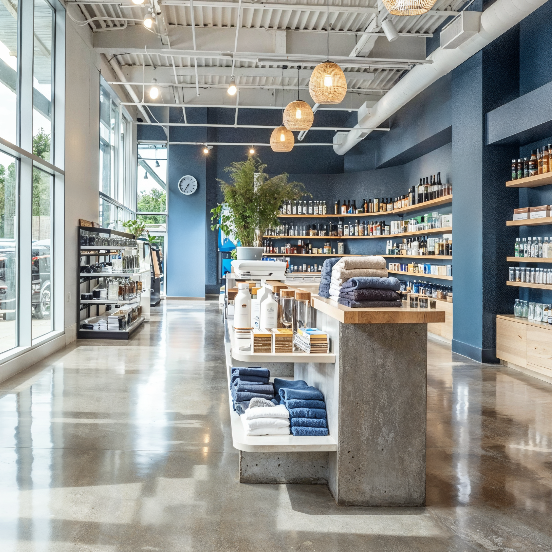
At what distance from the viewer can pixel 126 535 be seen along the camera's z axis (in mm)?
2299

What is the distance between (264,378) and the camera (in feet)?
10.3

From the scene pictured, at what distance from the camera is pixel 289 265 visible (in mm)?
11867

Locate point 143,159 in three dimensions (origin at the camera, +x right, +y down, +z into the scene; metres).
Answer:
(-3.70, -3.25, 14.38)

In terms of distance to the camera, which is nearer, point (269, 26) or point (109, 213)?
point (269, 26)

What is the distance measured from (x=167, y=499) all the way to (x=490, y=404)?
3.04 m

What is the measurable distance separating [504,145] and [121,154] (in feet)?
29.2

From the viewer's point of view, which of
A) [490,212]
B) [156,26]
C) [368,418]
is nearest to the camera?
[368,418]

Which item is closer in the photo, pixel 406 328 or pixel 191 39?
pixel 406 328

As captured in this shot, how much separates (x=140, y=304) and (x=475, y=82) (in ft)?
23.6

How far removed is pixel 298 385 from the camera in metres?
3.10

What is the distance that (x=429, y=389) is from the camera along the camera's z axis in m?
5.03

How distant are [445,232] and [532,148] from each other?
242 cm

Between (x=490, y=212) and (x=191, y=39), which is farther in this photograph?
(x=191, y=39)

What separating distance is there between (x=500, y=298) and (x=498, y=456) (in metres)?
3.42

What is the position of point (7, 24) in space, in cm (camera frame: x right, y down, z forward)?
(-300, -280, 574)

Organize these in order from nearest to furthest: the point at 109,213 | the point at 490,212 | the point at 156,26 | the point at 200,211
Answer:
the point at 490,212, the point at 156,26, the point at 109,213, the point at 200,211

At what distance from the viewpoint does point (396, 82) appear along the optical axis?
32.1 feet

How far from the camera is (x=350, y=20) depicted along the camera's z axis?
798cm

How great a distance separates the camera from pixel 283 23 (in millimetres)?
8047

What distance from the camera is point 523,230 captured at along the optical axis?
6.32 meters

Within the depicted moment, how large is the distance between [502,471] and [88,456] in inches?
99.3

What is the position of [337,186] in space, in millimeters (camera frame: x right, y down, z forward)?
(1429, -2093, 12031)
